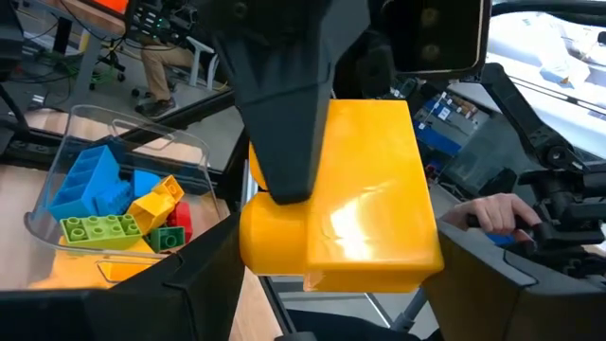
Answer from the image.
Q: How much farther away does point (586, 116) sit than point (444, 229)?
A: Around 344.4 cm.
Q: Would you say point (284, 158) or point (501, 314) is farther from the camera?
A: Point (284, 158).
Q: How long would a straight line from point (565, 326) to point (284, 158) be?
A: Around 7.0 cm.
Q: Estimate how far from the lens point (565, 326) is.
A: Around 4.9 cm.
